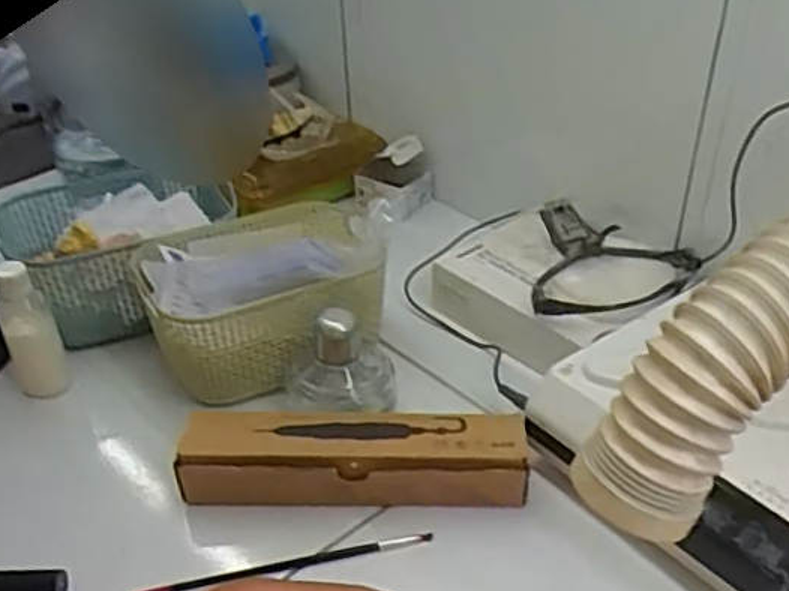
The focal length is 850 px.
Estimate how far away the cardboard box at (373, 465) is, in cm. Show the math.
Endpoints: (173, 458), (529, 458)
Actual size ≈ 22.7 cm
Apparent size = 529 - 173 = 356 px
Depth = focal length × actual size / apparent size = 850 × 22.7 / 356 = 54.2 cm
